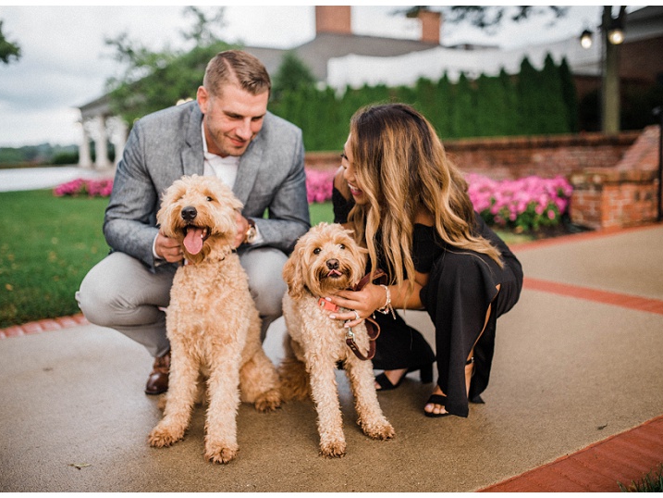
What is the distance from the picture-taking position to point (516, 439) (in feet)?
8.51

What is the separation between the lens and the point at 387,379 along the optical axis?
3296mm

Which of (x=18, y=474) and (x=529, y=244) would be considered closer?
(x=18, y=474)

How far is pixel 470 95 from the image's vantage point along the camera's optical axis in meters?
13.9

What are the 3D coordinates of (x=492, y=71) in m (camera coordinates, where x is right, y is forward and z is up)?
(7.23, 25.77, 7.96)

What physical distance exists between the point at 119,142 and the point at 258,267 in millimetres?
24962

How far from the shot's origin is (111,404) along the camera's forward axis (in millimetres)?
3167

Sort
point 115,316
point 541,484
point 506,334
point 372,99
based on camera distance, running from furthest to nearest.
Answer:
1. point 372,99
2. point 506,334
3. point 115,316
4. point 541,484

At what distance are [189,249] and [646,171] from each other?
7822mm

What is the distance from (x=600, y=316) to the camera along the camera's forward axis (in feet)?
14.4

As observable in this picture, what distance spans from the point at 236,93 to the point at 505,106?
38.0ft

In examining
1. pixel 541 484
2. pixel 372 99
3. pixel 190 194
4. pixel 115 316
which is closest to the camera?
pixel 541 484

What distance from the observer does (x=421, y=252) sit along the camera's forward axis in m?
3.09

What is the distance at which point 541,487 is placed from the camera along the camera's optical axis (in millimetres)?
2210

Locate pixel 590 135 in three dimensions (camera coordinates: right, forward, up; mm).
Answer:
(4880, 10801, 2135)

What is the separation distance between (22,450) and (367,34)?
3568 centimetres

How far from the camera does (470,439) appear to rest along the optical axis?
2.61 m

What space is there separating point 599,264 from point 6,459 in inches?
221

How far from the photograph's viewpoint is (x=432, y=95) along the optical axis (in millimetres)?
14536

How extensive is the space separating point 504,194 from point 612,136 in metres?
3.45

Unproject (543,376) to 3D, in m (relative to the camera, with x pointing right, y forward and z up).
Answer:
(1.23, 3.33, -0.74)

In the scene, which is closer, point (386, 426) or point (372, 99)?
point (386, 426)

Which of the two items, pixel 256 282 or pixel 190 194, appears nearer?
pixel 190 194
